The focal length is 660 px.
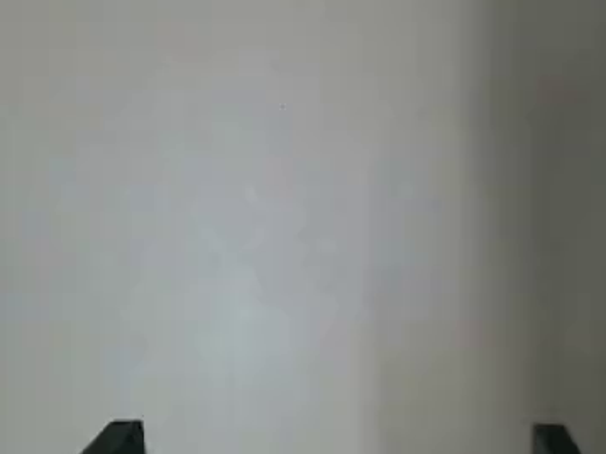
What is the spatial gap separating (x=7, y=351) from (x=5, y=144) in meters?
0.192

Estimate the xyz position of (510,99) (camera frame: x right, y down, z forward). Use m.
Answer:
(0.176, -0.109, 0.542)

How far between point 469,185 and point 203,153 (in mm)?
233

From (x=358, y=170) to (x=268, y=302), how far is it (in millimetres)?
144

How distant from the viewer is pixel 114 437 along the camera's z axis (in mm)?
135

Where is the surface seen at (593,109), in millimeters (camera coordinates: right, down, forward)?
(247, -100, 534)

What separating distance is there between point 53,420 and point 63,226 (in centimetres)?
18.9

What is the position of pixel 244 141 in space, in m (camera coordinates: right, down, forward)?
(-0.049, -0.074, 0.578)

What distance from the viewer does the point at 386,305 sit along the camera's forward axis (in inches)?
23.13

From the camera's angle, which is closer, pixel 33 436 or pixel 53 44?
pixel 53 44

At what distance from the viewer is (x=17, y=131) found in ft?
1.979

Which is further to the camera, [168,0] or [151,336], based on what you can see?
[151,336]

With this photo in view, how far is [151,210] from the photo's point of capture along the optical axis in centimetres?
60.0

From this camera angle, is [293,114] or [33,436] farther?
[33,436]

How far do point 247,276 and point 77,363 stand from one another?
18.3cm

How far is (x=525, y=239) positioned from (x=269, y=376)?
0.864ft

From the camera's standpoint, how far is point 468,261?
57.1 centimetres

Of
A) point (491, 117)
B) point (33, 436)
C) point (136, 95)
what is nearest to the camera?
point (491, 117)

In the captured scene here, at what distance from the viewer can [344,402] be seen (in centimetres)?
60.9

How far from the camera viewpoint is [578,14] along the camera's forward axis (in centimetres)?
52.2

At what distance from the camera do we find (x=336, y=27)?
1.808 feet

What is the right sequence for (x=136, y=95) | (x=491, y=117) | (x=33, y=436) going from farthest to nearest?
(x=33, y=436) > (x=136, y=95) > (x=491, y=117)

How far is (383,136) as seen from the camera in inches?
22.11
